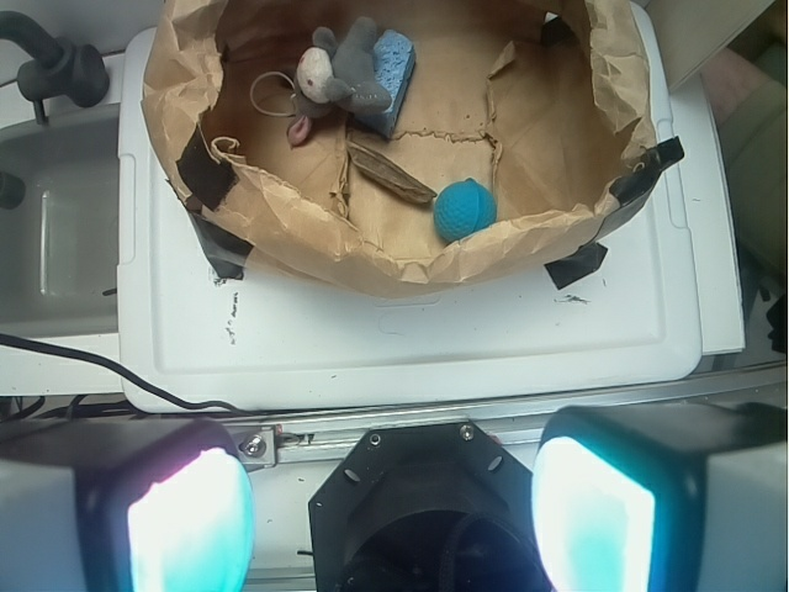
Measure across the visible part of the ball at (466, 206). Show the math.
Real span ~ 3.8 cm
Endpoints: (434, 221), (491, 196)
Span in the image = sqrt((491 - 434)**2 + (221 - 196)**2) = 62 px
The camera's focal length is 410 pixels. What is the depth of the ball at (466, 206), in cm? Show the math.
Distance = focal length * real span / span in the image = 410 * 3.8 / 62 = 25.1 cm
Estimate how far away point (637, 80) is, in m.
0.178
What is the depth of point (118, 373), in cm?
28.5
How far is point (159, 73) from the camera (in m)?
0.188
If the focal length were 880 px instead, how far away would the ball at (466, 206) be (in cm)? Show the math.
Distance = focal length * real span / span in the image = 880 * 3.8 / 62 = 53.9 cm
